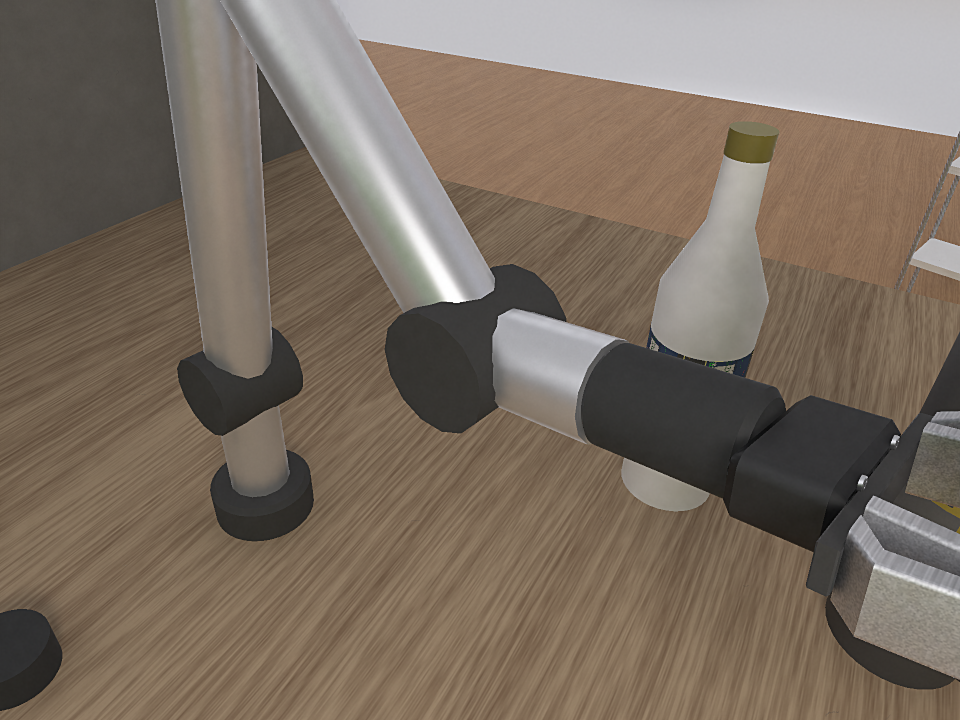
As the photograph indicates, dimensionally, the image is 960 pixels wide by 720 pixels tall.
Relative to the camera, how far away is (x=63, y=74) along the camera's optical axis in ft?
2.847

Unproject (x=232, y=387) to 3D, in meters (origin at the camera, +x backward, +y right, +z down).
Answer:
(-0.467, -0.161, 0.018)

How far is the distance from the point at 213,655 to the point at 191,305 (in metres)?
0.466

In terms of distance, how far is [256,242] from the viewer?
0.419m

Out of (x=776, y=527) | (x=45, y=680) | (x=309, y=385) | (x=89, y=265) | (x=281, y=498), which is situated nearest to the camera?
(x=776, y=527)

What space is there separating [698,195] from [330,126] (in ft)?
9.576

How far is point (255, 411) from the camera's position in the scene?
1.597ft

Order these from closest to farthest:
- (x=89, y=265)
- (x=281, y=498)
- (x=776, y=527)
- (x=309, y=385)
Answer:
(x=776, y=527), (x=281, y=498), (x=309, y=385), (x=89, y=265)

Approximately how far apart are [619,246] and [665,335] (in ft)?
1.653

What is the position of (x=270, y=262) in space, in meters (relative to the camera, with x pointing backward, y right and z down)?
(-0.918, -0.268, -0.125)

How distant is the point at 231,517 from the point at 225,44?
13.12 inches

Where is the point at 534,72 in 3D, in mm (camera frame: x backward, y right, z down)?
(-4629, 352, -1858)

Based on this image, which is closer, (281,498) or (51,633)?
(51,633)

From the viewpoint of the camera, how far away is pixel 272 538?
544 millimetres

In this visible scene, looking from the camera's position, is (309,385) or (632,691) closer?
(632,691)

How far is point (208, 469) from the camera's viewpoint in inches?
23.94

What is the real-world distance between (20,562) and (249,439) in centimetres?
19.7

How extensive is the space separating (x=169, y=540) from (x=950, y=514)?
1.707 feet

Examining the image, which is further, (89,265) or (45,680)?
(89,265)

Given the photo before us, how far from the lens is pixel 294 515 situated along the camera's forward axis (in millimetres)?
546

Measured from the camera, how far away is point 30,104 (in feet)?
2.771

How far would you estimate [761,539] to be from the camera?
56.6 cm

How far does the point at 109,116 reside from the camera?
93.6cm
